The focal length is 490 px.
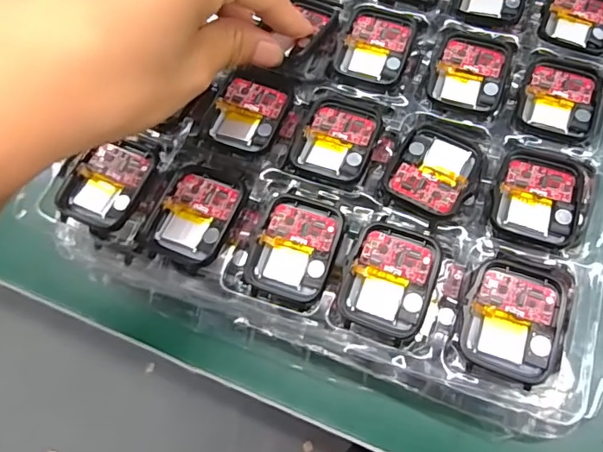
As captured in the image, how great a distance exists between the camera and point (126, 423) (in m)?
1.01

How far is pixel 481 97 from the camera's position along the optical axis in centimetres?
22.3

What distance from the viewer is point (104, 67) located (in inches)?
6.85

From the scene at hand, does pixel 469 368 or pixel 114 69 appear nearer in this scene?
pixel 114 69

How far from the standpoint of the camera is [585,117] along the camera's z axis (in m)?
0.20

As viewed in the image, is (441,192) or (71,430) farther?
(71,430)

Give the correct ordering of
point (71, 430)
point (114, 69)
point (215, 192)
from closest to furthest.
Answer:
1. point (114, 69)
2. point (215, 192)
3. point (71, 430)

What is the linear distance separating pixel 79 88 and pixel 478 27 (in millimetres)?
185

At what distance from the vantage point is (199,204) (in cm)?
24.3

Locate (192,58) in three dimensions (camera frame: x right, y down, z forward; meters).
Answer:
(-0.042, -0.068, 0.199)

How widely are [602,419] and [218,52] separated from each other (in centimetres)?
25.3

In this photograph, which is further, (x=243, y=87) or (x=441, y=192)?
(x=243, y=87)

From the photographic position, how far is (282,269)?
0.742 ft

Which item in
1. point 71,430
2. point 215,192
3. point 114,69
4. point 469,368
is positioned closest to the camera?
point 114,69

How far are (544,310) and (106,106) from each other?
0.18 meters

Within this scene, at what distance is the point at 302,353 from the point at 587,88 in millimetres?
191

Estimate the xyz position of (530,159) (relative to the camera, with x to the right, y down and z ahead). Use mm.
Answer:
(107, -31, 210)

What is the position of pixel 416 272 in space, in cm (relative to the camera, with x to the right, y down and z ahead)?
(4.9, 1.9, 20.5)

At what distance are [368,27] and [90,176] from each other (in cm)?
15.7

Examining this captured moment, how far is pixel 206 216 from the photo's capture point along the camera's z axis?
0.24 metres

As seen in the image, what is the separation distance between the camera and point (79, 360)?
1.06m

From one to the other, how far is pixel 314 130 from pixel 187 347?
0.15 m

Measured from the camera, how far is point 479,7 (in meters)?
0.24
